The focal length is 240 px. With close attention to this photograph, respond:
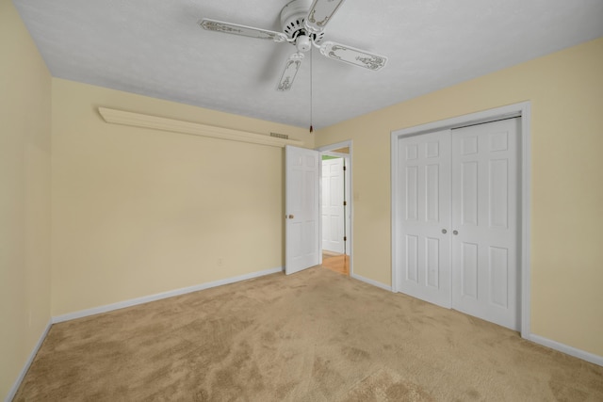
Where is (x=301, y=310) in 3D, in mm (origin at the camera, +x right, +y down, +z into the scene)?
(6, 1287, 2771)

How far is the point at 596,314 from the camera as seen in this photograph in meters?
1.87

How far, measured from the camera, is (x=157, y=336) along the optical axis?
226 cm

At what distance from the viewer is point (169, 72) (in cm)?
241

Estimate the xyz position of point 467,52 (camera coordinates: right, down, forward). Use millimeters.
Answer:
(1451, -1299, 2053)

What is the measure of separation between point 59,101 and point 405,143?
4.06 m

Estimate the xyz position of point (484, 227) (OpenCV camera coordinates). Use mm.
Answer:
(1975, 284, 2535)

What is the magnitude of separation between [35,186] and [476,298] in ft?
14.6

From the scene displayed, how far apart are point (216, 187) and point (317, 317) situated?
88.7 inches

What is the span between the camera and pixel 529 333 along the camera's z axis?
2.17 meters

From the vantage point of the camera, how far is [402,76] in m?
2.47

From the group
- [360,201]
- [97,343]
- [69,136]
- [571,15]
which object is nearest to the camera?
[571,15]

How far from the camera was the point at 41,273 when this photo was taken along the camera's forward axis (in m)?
2.22

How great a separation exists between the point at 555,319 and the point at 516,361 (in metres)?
0.56

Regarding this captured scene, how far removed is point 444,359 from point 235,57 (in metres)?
3.16

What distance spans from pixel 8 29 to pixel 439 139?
3.84 metres

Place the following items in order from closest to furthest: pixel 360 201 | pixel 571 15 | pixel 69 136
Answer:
pixel 571 15 → pixel 69 136 → pixel 360 201

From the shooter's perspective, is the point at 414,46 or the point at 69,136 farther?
the point at 69,136

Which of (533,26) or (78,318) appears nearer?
(533,26)

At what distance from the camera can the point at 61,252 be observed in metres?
2.51

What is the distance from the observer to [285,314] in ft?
8.73

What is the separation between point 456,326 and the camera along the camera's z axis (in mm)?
2414

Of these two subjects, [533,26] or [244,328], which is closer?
[533,26]
